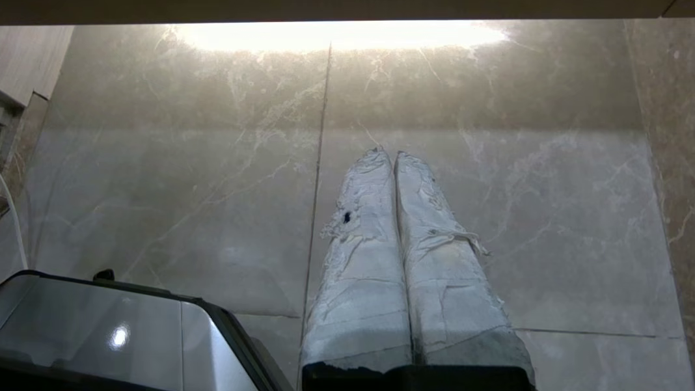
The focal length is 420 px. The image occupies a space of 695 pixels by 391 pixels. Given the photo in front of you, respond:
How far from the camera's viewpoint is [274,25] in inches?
29.90

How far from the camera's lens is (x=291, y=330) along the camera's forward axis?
587 mm

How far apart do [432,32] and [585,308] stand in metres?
0.507

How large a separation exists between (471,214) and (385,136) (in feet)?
0.594

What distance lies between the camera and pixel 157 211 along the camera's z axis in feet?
2.169

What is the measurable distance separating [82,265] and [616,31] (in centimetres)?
97.9

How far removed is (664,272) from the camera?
586mm

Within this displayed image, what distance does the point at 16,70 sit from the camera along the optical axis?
732 mm

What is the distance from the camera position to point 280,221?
0.638 meters

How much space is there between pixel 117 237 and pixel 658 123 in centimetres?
87.3

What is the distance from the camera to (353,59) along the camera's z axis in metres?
0.721

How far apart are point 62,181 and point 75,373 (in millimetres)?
411

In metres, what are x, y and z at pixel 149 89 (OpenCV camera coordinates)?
(-0.350, -0.189, 0.741)

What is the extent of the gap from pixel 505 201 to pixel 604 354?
24.3cm

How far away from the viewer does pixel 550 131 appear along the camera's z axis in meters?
0.658

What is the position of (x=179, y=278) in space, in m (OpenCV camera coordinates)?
(-0.248, 0.122, 0.624)

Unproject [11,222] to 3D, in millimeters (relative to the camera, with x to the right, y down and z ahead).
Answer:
(-568, 46, 709)

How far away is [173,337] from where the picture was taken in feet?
1.369
